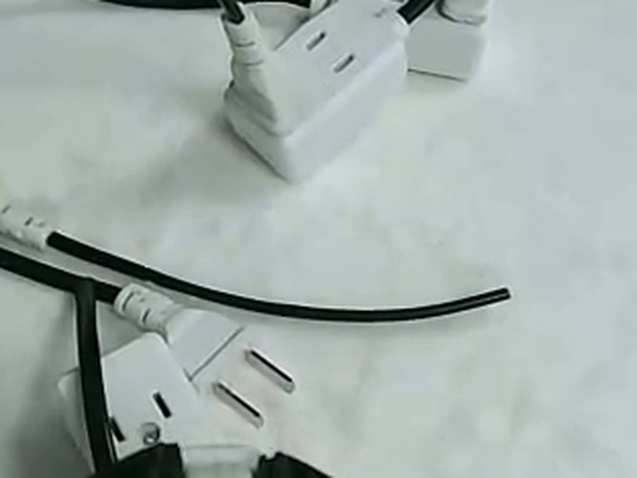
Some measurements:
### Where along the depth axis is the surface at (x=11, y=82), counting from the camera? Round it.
around 29 cm

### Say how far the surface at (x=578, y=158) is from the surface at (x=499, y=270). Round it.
around 5 cm

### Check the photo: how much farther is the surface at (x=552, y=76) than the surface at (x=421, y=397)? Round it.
around 6 cm

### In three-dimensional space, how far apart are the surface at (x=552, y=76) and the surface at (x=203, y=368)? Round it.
around 15 cm

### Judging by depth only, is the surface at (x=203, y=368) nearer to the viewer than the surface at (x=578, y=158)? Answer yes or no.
yes

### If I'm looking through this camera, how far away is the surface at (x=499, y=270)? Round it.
around 26 cm

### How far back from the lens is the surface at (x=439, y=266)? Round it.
around 26 cm

